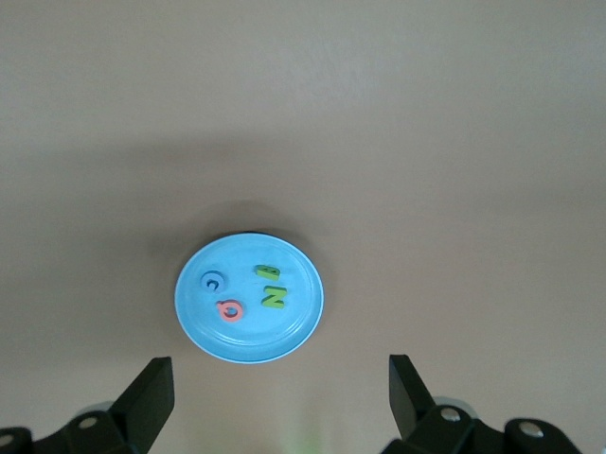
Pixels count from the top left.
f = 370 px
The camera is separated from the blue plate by 51.0 centimeters.
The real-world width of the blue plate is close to 19.6 centimeters.
